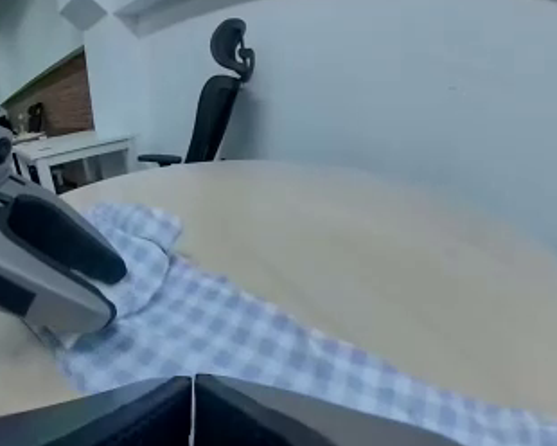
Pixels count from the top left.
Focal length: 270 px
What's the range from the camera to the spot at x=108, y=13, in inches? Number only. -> 45.5
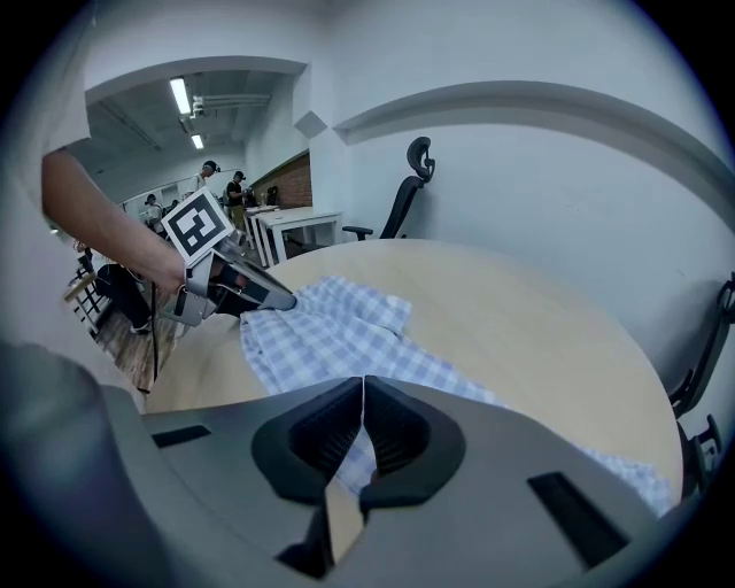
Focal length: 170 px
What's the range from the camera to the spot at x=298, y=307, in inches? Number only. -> 9.4
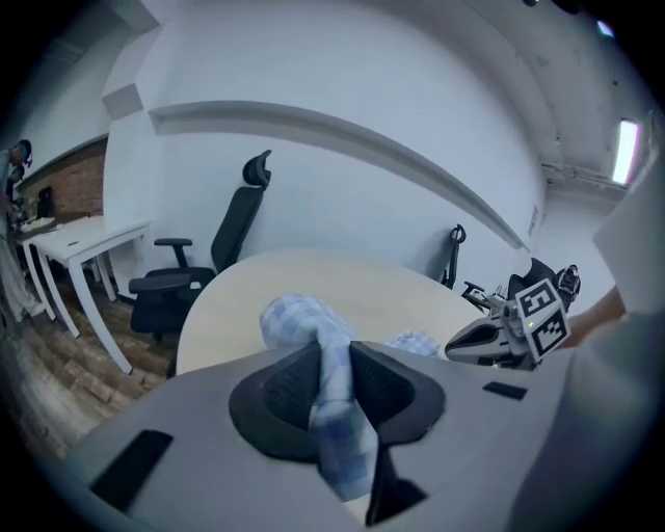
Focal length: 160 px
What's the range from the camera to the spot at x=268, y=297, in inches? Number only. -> 13.9
